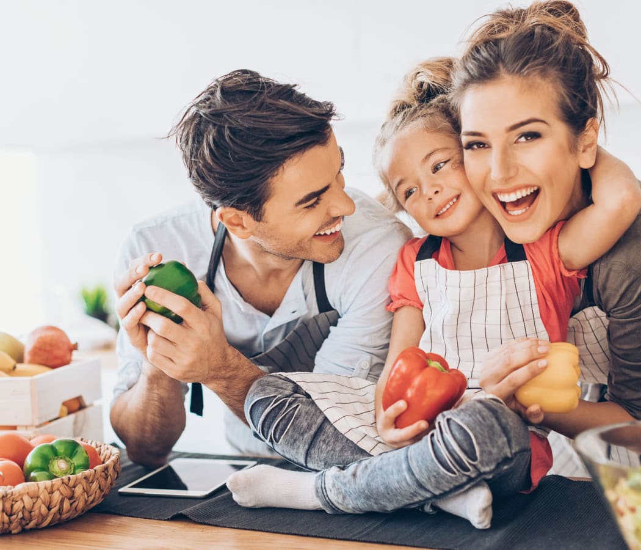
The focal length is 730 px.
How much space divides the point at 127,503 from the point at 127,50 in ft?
7.04

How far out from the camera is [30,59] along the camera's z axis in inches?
118

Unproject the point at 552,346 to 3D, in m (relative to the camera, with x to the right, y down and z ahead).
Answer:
(0.35, 0.11, 1.12)

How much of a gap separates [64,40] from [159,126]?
1.68 ft

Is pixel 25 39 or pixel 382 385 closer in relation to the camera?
pixel 382 385

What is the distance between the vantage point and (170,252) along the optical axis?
5.48 ft

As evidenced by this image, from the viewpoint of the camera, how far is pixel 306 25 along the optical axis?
2.72m

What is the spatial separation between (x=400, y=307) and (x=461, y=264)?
0.49 feet

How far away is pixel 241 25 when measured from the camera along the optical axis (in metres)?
2.77

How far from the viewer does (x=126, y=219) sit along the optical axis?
368 centimetres

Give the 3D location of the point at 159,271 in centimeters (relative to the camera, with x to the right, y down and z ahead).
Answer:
(-28, -1, 125)

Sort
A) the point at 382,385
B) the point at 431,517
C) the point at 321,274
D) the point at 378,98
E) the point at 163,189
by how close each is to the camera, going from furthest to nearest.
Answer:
the point at 163,189, the point at 378,98, the point at 321,274, the point at 382,385, the point at 431,517

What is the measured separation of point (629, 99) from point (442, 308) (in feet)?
5.64

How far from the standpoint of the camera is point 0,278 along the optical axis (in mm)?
3793

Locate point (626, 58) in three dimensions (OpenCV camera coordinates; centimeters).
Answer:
(104, -73, 248)

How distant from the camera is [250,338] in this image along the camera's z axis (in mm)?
1669

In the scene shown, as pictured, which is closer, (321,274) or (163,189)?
(321,274)

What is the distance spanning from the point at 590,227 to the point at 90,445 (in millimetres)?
924

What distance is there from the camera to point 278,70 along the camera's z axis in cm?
279

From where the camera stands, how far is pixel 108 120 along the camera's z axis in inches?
127

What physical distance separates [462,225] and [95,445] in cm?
79

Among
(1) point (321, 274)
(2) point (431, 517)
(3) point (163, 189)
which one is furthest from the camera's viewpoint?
(3) point (163, 189)

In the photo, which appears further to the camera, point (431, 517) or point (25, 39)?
point (25, 39)
